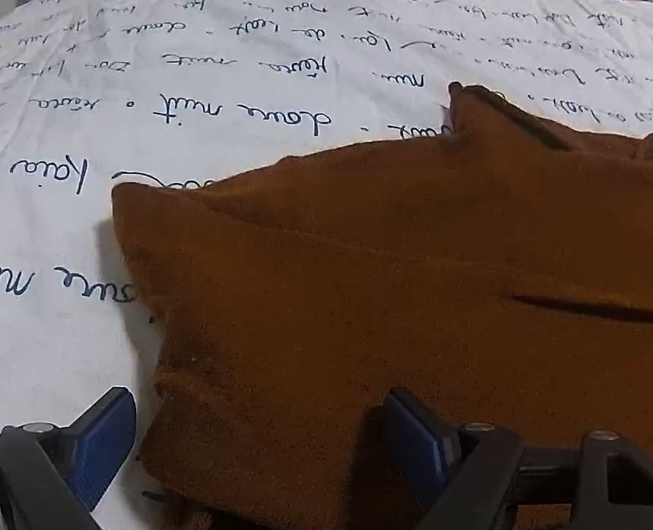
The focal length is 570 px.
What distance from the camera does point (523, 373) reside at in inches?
6.85

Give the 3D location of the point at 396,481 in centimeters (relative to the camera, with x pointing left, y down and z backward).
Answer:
(-1.9, 5.6, -14.1)

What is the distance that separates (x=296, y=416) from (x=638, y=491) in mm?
94

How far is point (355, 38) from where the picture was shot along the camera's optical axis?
1.309 ft

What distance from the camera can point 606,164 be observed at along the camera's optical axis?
28.7 centimetres

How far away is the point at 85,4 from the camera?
1.533 ft

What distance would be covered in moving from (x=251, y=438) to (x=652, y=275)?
185 millimetres

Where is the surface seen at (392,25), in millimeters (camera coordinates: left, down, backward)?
(-58, -195, -435)

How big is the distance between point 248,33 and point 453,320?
282 millimetres

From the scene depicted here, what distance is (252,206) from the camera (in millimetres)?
228

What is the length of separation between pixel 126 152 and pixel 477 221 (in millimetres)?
163

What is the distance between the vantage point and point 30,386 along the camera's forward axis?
0.518ft

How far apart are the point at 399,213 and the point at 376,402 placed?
98 millimetres

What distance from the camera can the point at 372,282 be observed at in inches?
7.75

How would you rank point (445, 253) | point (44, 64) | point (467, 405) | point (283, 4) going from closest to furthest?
1. point (467, 405)
2. point (445, 253)
3. point (44, 64)
4. point (283, 4)

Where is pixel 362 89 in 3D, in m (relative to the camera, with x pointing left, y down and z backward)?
(-0.023, -0.106, -0.333)

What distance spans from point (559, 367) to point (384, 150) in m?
0.143

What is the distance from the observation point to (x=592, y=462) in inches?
3.35

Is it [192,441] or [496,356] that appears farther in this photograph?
[496,356]

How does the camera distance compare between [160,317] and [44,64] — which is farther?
[44,64]

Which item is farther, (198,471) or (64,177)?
(64,177)

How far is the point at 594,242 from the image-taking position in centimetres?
23.4

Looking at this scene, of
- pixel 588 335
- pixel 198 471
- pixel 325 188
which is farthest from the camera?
pixel 325 188
